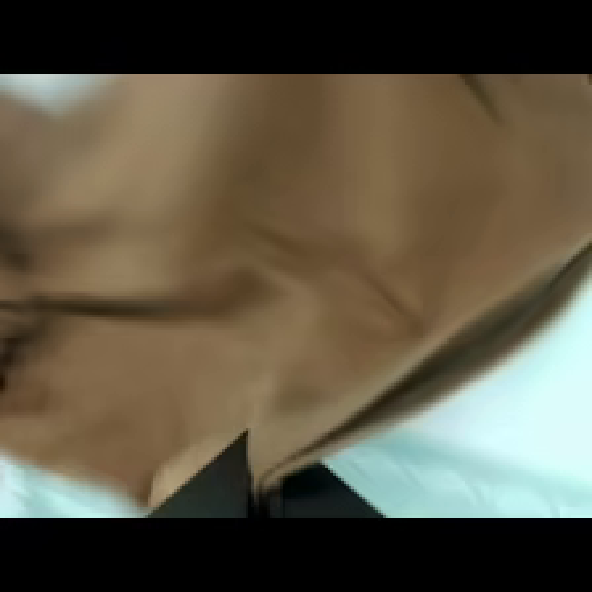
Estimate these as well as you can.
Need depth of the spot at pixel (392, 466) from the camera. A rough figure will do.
32 cm
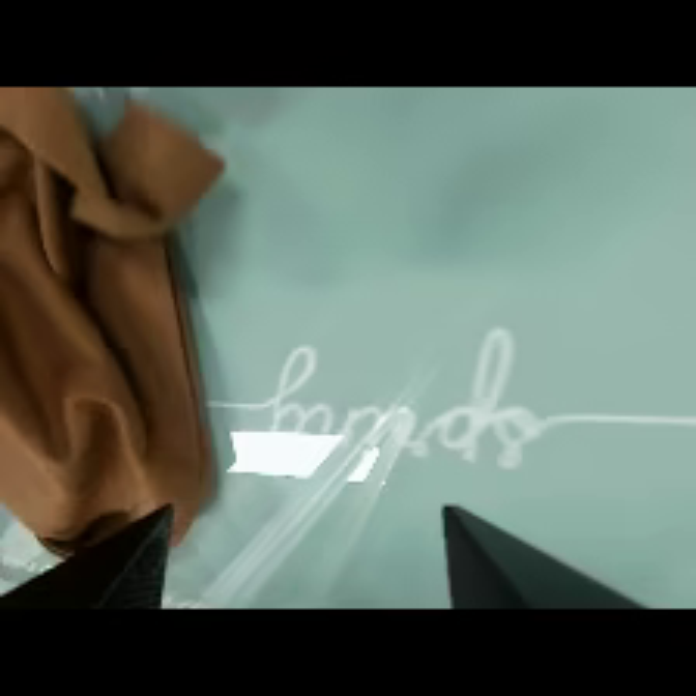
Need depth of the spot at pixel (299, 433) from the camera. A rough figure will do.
27 cm
